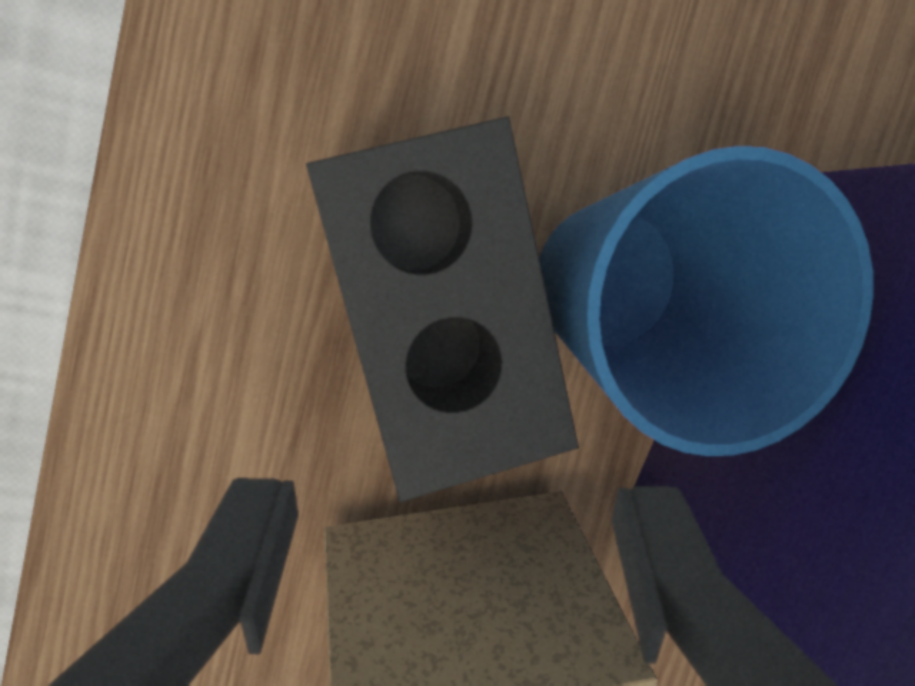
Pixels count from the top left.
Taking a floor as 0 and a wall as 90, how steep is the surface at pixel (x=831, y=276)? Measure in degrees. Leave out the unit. 82
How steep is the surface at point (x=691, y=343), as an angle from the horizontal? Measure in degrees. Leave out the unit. 81
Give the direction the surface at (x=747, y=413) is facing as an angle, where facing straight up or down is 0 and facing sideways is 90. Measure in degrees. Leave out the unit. 82
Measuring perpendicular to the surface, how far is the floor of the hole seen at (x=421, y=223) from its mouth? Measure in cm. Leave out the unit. 1.7
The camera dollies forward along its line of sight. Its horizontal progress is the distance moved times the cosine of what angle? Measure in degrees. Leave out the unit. 75
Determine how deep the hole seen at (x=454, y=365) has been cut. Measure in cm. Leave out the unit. 2.7
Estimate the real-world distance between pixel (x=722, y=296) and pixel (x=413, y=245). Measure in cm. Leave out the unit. 10.8
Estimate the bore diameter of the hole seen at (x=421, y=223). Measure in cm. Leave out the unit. 2.5
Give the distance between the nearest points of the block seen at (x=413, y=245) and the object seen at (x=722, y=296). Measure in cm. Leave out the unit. 0.6
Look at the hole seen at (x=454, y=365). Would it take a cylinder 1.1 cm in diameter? Yes.
